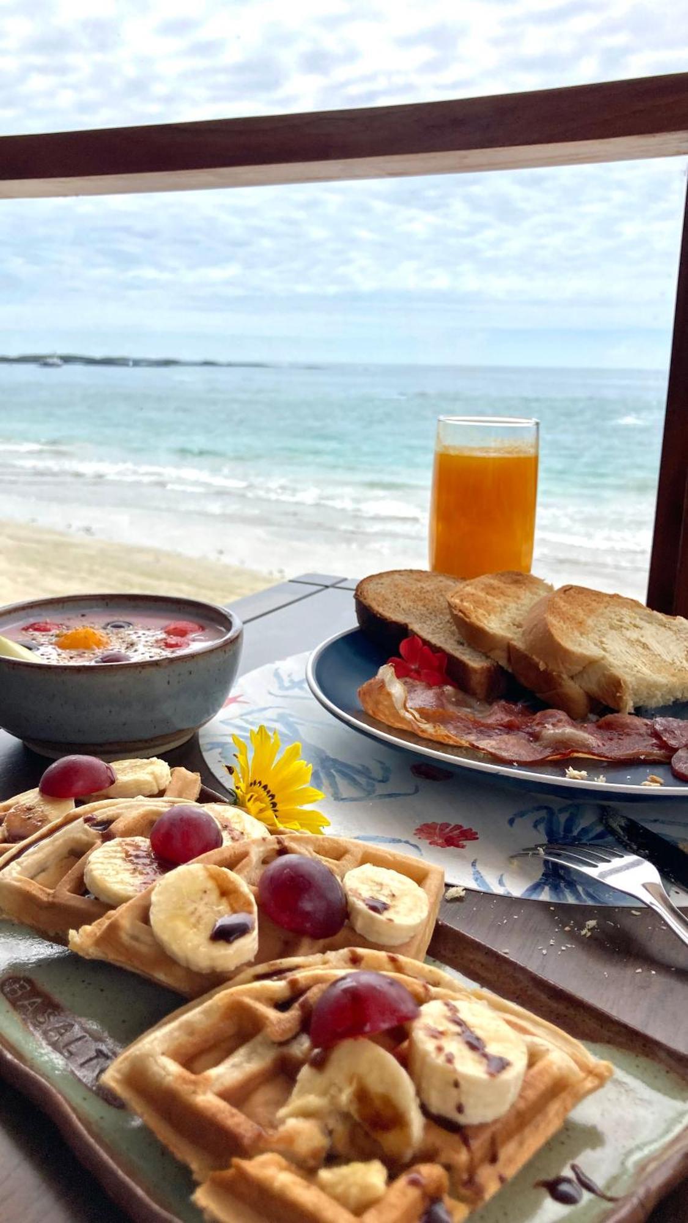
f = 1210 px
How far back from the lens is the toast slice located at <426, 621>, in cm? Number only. 71.8
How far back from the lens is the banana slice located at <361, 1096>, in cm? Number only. 29.7
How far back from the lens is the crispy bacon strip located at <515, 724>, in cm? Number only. 56.4
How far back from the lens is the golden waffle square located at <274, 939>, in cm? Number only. 36.1
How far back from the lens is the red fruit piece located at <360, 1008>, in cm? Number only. 30.9
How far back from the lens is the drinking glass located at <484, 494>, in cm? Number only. 85.3
